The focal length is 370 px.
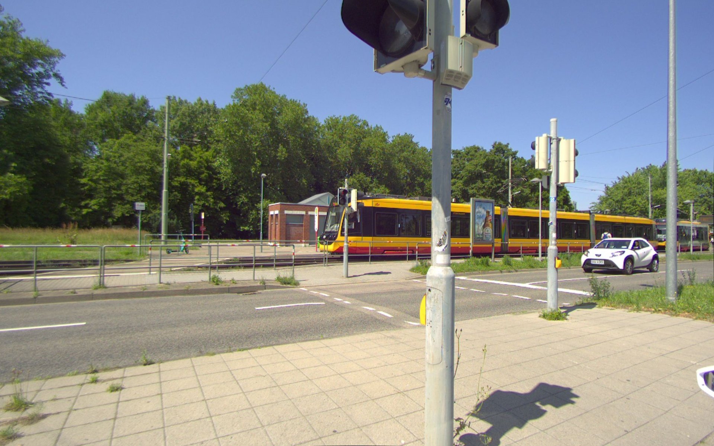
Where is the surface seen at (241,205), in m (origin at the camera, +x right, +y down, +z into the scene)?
(-16.17, -2.63, 49.87)

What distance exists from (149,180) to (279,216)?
24689 millimetres

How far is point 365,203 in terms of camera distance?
19.9m

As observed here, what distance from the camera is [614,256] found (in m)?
15.1

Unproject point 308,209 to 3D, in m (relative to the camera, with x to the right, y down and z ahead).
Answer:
(-4.19, -1.26, 29.82)

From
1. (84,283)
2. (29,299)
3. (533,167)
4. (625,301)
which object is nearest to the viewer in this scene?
(533,167)

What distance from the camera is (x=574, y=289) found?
32.6 ft

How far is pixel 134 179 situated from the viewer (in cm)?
4385

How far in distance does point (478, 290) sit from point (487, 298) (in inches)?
59.0

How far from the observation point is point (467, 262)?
15286mm

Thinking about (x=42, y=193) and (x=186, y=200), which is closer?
(x=42, y=193)

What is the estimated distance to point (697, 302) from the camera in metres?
6.84

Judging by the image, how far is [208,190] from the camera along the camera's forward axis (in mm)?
46279

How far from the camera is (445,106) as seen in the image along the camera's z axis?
2.14m

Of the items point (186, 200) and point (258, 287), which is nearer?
point (258, 287)

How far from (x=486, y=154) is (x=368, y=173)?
2815 cm

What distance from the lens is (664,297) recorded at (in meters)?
7.30

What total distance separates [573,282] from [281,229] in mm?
21482

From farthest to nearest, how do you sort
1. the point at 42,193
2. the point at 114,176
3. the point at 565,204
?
the point at 565,204 → the point at 114,176 → the point at 42,193

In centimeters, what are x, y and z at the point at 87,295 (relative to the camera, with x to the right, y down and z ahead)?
(-628, 154, 845)

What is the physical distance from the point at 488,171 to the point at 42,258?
53.0 m

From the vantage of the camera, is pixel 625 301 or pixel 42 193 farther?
pixel 42 193

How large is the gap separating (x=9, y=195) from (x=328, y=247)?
112ft
